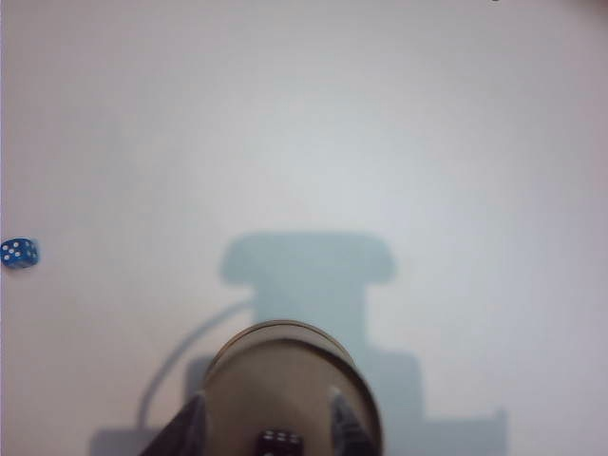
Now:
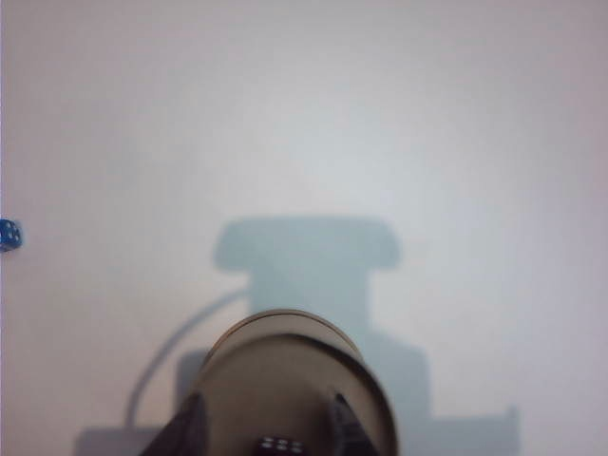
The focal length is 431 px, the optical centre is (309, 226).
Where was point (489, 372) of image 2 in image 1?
[477, 378]
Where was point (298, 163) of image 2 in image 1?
[297, 183]
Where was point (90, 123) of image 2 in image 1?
[103, 148]
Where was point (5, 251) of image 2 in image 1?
[22, 268]
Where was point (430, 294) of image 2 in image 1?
[421, 304]
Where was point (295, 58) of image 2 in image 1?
[294, 85]
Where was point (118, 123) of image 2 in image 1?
[129, 147]
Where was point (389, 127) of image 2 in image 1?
[382, 149]
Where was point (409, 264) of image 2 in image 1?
[401, 276]
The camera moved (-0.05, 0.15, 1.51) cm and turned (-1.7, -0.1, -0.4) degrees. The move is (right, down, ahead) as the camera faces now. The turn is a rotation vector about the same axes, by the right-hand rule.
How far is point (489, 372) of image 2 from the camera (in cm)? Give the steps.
In image 1: (477, 378)
Lens distortion: small
With the camera's turn undone = (477, 378) rotated by (1.7, 0.1, 0.4) degrees = (475, 365)
Disparity in x = 475 - 489 = -14 px
Pixels from centre = 475 - 309 = 166 px
Depth = (focal length * move right - pixels from centre * move ahead) / disparity = (431 * (-0.05) - 166 * 1.51) / (-14) = (-21.55 - 250.66) / (-14) = -272.21 / (-14) = 19.4 cm
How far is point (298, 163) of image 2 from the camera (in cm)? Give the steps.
In image 1: (297, 183)
Lens distortion: small
With the camera's turn undone = (297, 183) rotated by (1.7, 0.1, 0.4) degrees = (298, 170)
Disparity in y = 170 - 163 = 7 px, too small to triangulate
Estimated depth ~ 21.8 cm
